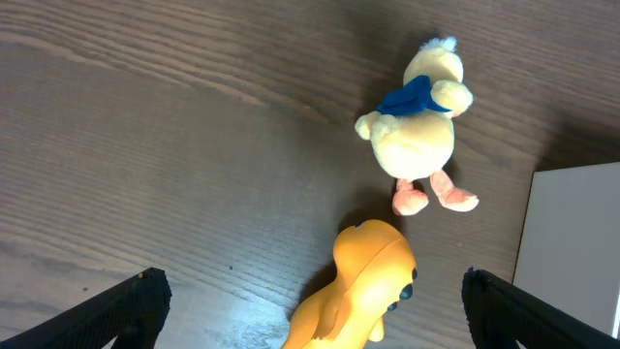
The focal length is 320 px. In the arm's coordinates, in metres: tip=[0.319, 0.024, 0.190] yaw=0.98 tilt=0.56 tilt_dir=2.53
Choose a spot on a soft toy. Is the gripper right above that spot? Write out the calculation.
Soft toy: pixel (408, 129)
Spot straight below the gripper: (307, 233)
Gap right in the image ≈ 0.077 m
Gap up in the image ≈ 0.085 m
Image right, in the arm's axes = (cos(yaw), sin(yaw)) = (cos(0.98), sin(0.98)) = (0.557, 0.830)
Image up, in the arm's axes = (-sin(yaw), cos(yaw)) = (-0.830, 0.557)
Move = gap right × image right + gap up × image up = 0.077 × (0.557, 0.830) + 0.085 × (-0.830, 0.557) = (-0.028, 0.111) m
Target = tip + move = (0.319, 0.024) + (-0.028, 0.111) = (0.291, 0.135) m
Distance to move = √((-0.028)² + 0.111²) = 0.114 m
Lined up (within 0.02 m)? 0.114 ≥ 0.02, so no
